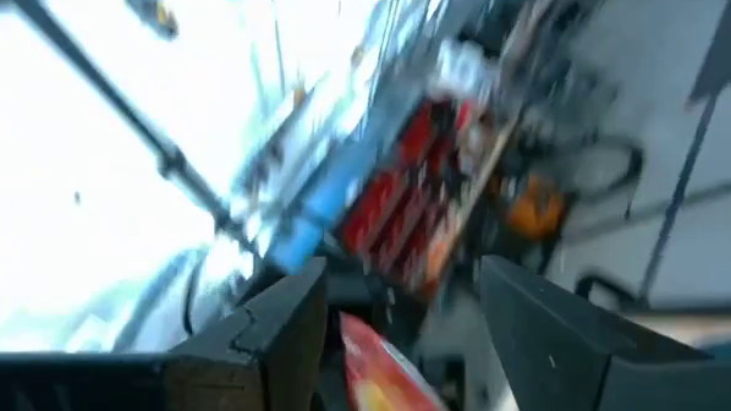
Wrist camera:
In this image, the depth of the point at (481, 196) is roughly 3.27 m.
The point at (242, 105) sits 3.68 m from the camera.
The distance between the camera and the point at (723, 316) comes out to 0.47 m.
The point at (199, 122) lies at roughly 3.34 m from the camera.
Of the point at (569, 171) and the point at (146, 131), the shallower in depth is the point at (146, 131).
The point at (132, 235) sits 3.31 m from the camera.
